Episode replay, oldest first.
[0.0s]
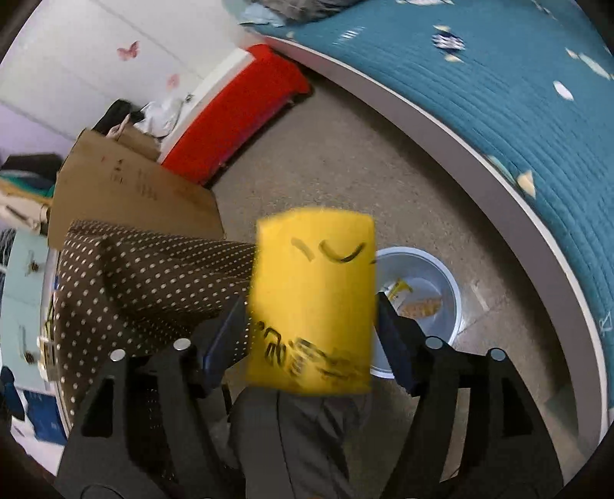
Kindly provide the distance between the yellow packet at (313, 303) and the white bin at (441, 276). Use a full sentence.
The distance separating the yellow packet at (313, 303) and the white bin at (441, 276) is roughly 37.0 cm.
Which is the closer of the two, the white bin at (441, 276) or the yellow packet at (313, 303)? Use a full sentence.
Between the white bin at (441, 276) and the yellow packet at (313, 303), the one closer to the camera is the yellow packet.
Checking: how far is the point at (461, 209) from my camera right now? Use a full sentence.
The point at (461, 209) has a depth from the camera of 56.7 cm.
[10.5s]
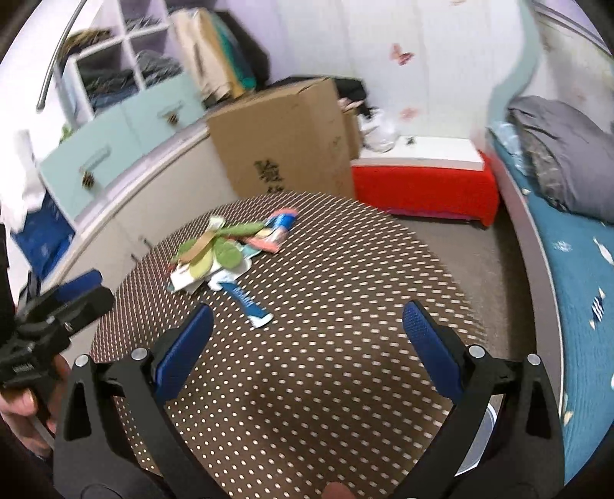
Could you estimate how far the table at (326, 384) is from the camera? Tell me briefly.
The camera depth at the table at (326, 384) is 19.0 cm.
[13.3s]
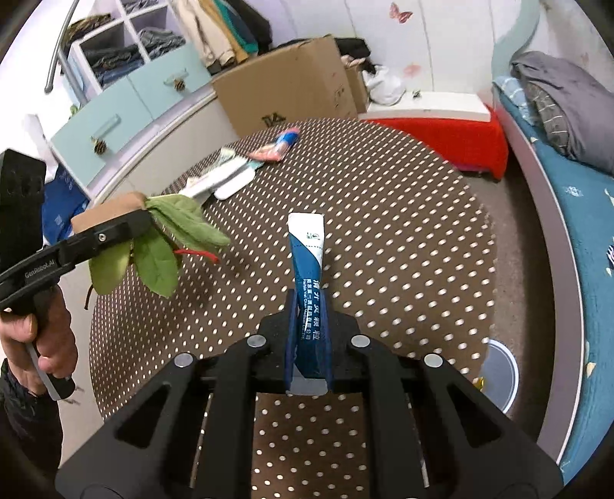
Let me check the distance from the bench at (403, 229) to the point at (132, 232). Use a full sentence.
The bench at (403, 229) and the point at (132, 232) sit about 21.9 cm from each other.
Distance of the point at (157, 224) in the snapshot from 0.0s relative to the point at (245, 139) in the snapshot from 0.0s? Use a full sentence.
The vector from the point at (245, 139) in the snapshot from 0.0s to the point at (157, 224) in the snapshot from 0.0s has a length of 60.7 cm.
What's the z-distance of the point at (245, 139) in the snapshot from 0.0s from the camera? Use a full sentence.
Looking through the camera, the point at (245, 139) in the snapshot from 0.0s is about 109.9 cm away.
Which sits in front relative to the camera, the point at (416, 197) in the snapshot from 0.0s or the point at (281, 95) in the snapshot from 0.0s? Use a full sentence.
Of the point at (416, 197) in the snapshot from 0.0s and the point at (281, 95) in the snapshot from 0.0s, the camera is closer to the point at (416, 197) in the snapshot from 0.0s.
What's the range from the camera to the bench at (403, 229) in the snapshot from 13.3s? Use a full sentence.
The estimated depth of the bench at (403, 229) in the snapshot from 13.3s from the camera is 19.8 cm.
